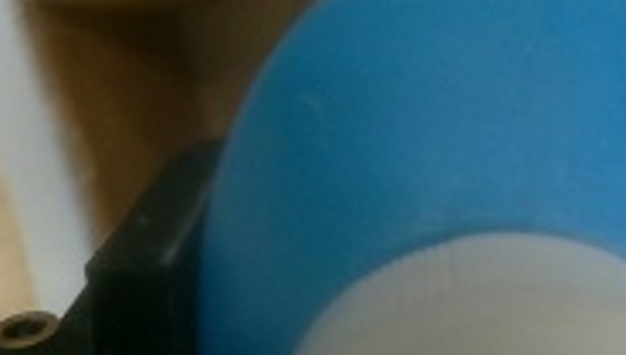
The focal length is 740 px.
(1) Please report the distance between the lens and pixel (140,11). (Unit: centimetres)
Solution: 33.1
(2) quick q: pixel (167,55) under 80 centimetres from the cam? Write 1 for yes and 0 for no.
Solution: 1
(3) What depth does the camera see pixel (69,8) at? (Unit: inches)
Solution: 10.6
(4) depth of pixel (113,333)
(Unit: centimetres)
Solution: 7.7
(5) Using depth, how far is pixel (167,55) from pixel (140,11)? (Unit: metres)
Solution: 0.047
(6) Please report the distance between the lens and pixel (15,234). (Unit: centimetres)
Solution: 45.9
